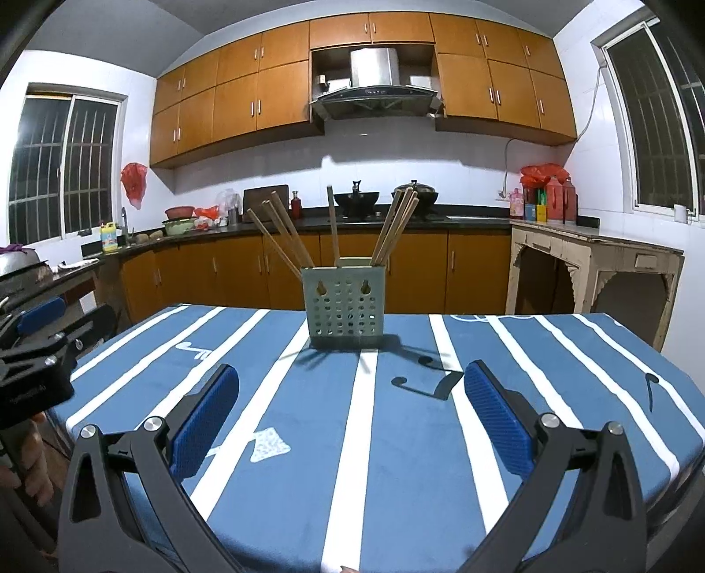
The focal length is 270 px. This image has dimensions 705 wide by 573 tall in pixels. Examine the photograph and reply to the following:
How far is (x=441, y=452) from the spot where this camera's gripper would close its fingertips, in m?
0.198

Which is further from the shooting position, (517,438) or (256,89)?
(256,89)

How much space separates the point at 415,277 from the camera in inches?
64.02

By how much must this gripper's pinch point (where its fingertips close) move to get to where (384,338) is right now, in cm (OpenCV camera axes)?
(5.8, 6.0, 37.1)

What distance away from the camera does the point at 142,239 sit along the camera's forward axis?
6.122ft

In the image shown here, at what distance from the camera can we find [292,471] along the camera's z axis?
0.724 feet

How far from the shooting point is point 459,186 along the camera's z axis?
6.400 ft

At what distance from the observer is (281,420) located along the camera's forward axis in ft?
0.966

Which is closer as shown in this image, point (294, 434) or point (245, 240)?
point (294, 434)

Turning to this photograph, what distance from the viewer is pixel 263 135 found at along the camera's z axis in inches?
71.93

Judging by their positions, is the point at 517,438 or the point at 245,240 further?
the point at 245,240

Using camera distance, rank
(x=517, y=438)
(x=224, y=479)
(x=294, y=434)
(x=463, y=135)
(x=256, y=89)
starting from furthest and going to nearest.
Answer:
(x=463, y=135), (x=256, y=89), (x=294, y=434), (x=224, y=479), (x=517, y=438)

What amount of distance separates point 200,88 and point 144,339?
2.323 metres

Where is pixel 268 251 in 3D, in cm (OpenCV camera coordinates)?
(-54.9, -23.1, 170.9)

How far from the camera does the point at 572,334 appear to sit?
43.7 centimetres

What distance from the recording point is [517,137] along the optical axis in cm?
169.2

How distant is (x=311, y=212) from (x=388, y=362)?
1.944 m

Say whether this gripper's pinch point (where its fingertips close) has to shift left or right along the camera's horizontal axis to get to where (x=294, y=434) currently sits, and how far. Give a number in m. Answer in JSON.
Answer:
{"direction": "left", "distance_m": 0.067}

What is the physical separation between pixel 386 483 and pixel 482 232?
5.143 ft

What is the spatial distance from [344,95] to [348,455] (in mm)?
1893

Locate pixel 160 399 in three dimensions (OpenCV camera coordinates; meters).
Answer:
(-0.282, 0.167, 0.300)

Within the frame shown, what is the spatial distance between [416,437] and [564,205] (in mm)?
2099

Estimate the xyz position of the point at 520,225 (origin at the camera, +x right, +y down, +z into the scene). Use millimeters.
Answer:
(929, -340, 1274)

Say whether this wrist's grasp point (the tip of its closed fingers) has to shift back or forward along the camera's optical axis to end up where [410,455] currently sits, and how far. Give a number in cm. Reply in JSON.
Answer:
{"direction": "forward", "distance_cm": 10.9}

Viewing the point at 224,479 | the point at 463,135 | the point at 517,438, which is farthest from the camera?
the point at 463,135

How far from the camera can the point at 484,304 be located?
5.297 feet

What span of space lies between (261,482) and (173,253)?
81.54 inches
